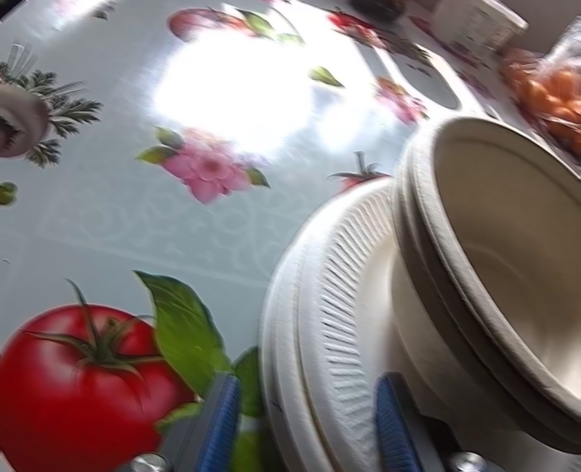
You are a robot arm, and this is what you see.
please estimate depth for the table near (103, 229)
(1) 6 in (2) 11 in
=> (1)
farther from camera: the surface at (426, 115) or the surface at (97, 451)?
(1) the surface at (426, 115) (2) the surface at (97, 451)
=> (1)
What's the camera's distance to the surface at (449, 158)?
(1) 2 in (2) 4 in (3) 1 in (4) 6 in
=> (4)
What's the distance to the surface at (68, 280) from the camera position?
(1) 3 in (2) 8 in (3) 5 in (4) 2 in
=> (3)
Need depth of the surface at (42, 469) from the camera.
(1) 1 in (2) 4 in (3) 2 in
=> (2)
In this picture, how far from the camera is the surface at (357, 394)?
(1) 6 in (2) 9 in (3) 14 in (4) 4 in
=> (4)
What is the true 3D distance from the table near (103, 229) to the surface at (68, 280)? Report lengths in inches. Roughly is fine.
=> 1 in
